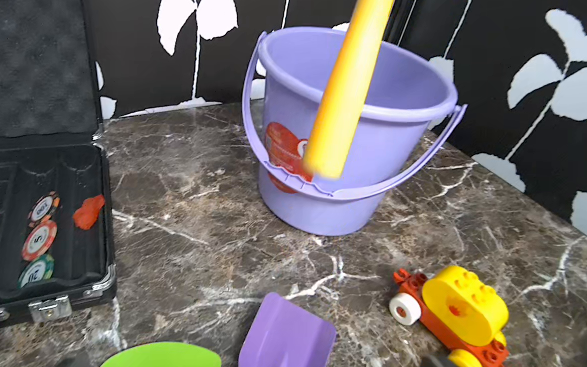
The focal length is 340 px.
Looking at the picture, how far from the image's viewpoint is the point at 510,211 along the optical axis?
1.835 feet

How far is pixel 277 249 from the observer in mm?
396

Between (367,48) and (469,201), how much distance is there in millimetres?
452

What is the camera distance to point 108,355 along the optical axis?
267 mm

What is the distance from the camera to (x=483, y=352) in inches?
12.80

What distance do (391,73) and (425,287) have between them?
0.245 m

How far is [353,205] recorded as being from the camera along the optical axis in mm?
387

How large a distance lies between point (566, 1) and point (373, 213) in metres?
0.453

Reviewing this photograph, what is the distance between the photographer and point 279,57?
411 mm

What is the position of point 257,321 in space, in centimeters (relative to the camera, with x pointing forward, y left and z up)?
(30.4, 3.5, -11.6)

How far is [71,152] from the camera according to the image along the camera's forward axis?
384mm

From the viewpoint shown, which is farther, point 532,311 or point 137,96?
point 137,96

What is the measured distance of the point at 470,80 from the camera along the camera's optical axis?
0.720m

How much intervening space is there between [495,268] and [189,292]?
377 mm

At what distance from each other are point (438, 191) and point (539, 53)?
0.295m

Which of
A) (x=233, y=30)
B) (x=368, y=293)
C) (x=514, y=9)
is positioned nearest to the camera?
(x=368, y=293)

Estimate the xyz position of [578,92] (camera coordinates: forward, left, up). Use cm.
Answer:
(59.7, -44.8, 13.7)

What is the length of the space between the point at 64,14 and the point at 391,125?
14.24 inches

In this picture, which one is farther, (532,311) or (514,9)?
(514,9)

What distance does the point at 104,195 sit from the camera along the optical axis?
0.348m

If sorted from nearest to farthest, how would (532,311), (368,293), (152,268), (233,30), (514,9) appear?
1. (152,268)
2. (368,293)
3. (532,311)
4. (233,30)
5. (514,9)

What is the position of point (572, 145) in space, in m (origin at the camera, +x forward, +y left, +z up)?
(0.616, -0.454, 0.060)

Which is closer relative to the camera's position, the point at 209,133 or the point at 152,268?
the point at 152,268
